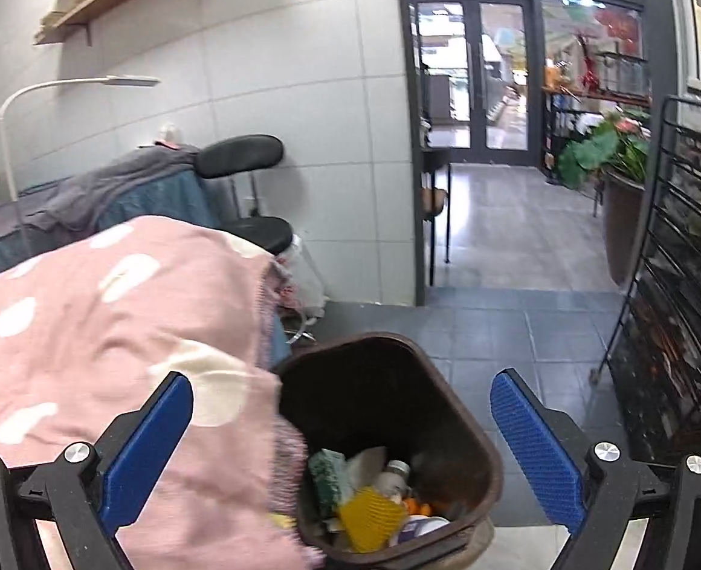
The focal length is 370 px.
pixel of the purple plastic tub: not in this picture
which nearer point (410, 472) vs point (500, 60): point (410, 472)
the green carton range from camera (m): 0.501
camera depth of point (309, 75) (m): 1.091
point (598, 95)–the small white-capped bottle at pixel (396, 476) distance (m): 4.129
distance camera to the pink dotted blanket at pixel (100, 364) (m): 0.226
